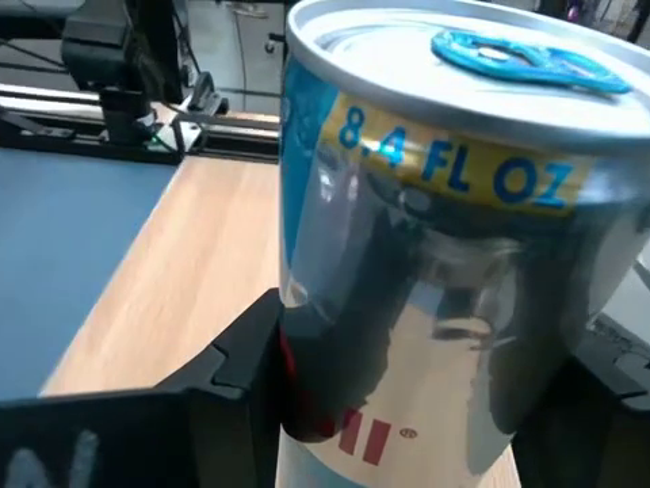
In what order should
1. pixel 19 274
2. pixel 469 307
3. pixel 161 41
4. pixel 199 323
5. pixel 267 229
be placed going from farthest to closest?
1. pixel 161 41
2. pixel 19 274
3. pixel 267 229
4. pixel 199 323
5. pixel 469 307

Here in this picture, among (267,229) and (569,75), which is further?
(267,229)

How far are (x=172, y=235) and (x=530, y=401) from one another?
0.236 meters

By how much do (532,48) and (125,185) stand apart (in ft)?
1.862

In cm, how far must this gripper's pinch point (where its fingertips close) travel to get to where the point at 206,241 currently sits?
18.5

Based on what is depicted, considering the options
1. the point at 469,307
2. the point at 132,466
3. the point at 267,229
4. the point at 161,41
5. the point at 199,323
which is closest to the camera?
the point at 132,466

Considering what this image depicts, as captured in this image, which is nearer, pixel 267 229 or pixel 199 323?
pixel 199 323

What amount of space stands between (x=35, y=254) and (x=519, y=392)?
1.664 ft

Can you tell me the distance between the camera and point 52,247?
0.473 metres

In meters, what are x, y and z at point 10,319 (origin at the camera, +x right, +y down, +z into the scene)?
(-0.269, 0.065, 0.399)

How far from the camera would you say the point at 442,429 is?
0.241 ft

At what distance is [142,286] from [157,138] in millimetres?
409

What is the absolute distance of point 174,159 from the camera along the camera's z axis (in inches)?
23.20

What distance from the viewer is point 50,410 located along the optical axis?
37 mm

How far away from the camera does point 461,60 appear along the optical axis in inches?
2.58

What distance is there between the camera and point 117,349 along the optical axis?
0.207 m

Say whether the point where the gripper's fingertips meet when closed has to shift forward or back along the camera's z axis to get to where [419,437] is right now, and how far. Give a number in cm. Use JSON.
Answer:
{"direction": "back", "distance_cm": 3.3}

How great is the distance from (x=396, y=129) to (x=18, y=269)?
49.7 centimetres

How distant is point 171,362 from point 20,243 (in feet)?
1.205

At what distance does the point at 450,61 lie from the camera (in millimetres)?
66

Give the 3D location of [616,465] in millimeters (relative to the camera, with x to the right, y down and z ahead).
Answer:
(42, 32, 58)

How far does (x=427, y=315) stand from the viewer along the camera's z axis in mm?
61

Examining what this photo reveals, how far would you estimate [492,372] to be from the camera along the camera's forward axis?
66mm

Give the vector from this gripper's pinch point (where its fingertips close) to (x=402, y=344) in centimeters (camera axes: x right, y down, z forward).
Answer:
(-0.9, -0.4, -4.3)

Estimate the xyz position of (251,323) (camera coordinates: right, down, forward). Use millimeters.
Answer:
(-14, 16, 87)

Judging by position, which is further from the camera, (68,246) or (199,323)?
(68,246)

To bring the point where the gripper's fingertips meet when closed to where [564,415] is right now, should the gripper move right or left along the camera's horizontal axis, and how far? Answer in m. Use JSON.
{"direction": "right", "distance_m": 0.020}
